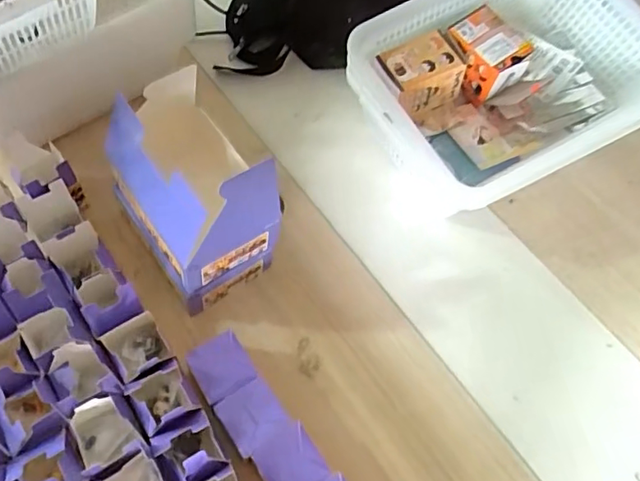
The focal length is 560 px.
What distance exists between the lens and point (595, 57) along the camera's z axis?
81.3 cm

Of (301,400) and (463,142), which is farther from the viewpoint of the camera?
(463,142)

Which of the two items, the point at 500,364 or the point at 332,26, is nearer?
the point at 500,364

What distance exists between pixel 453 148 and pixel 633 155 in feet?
1.15

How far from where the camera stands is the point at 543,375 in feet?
2.26

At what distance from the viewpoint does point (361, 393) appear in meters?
0.65

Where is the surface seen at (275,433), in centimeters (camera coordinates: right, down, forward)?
(-4.6, 19.3, 56.4)

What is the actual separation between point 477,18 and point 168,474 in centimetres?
66.5

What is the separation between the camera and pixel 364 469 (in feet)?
2.05

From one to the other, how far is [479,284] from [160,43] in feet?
1.73

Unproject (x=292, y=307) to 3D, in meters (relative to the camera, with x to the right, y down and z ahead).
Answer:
(-0.034, 0.080, 0.679)

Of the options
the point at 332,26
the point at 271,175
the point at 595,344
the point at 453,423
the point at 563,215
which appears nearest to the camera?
the point at 271,175

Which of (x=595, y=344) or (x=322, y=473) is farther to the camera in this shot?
(x=595, y=344)

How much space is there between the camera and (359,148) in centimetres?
78.5

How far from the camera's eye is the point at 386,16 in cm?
71.5

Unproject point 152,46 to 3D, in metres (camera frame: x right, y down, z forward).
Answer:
(-0.229, -0.264, 0.738)

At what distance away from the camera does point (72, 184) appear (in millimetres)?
656

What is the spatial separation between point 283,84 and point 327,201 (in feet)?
0.74

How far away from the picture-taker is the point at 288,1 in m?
0.91

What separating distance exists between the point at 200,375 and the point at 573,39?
69.0cm

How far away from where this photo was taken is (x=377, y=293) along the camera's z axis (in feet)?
2.28

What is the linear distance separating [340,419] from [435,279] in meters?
0.22

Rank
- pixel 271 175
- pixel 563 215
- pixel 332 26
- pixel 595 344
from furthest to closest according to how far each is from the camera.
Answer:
pixel 332 26, pixel 563 215, pixel 595 344, pixel 271 175
